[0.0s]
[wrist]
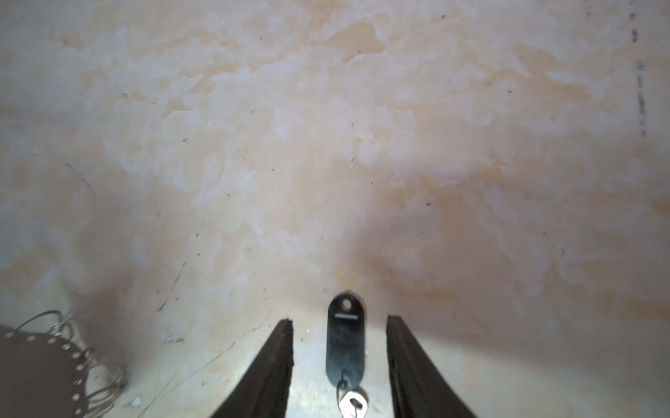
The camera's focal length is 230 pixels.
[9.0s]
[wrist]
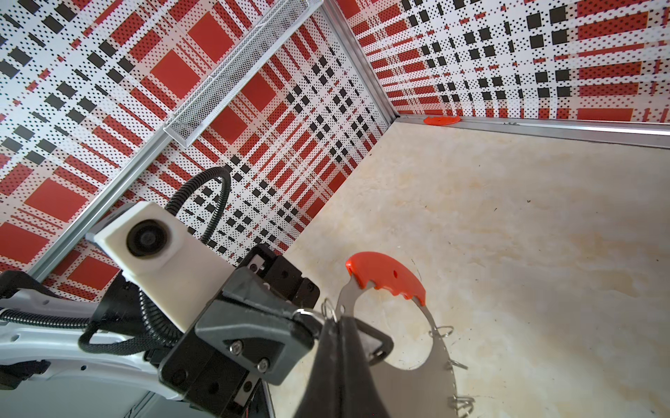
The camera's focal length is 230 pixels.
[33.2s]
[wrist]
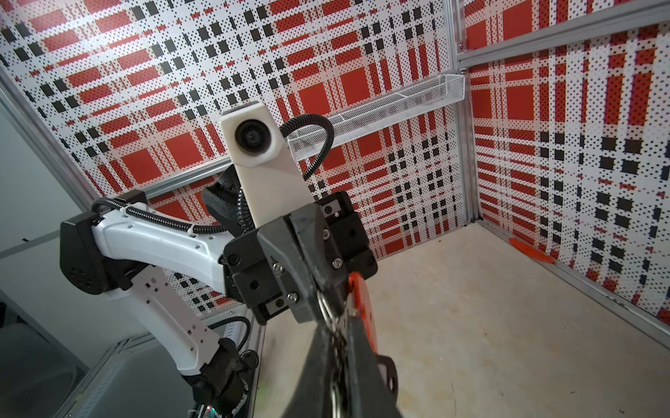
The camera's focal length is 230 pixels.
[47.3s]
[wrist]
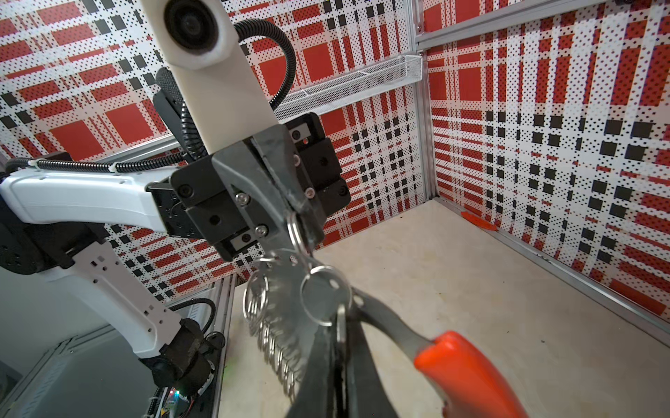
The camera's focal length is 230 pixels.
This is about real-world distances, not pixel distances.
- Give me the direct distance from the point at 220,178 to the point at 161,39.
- Just about 6.4 centimetres.
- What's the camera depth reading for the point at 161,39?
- It's 10.5 centimetres away.
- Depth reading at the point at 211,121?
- Around 14.3 centimetres.
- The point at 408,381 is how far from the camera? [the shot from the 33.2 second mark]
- Somewhere near 43.8 centimetres.
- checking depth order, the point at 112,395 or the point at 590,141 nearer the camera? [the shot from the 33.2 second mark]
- It's the point at 590,141.
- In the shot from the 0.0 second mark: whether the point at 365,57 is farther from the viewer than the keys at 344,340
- yes
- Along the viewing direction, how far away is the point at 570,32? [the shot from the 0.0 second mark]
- 14.1 centimetres.
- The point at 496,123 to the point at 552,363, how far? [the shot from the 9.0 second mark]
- They're about 46.0 centimetres apart.
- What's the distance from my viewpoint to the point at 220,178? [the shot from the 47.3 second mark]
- Approximately 13.5 centimetres.
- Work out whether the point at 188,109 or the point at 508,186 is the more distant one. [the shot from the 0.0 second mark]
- The farther one is the point at 188,109.
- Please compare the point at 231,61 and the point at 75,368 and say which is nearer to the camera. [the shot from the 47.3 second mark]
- Looks like the point at 231,61.
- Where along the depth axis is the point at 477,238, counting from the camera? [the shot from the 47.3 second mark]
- About 61.8 centimetres.
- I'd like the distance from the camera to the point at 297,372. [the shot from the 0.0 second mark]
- It's roughly 14.1 centimetres from the lens.
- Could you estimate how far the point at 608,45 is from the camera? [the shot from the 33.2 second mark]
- 35.6 centimetres, roughly.
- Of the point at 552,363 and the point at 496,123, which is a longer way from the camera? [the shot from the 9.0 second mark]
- The farther one is the point at 496,123.
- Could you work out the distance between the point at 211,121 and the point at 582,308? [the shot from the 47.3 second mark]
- Estimated: 62.2 centimetres.
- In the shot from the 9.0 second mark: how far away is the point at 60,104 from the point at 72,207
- 20.7 centimetres or so.
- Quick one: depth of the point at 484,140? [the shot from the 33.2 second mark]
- Maybe 67.2 centimetres.
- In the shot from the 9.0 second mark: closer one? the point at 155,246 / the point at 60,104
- The point at 155,246 is the nearer one.
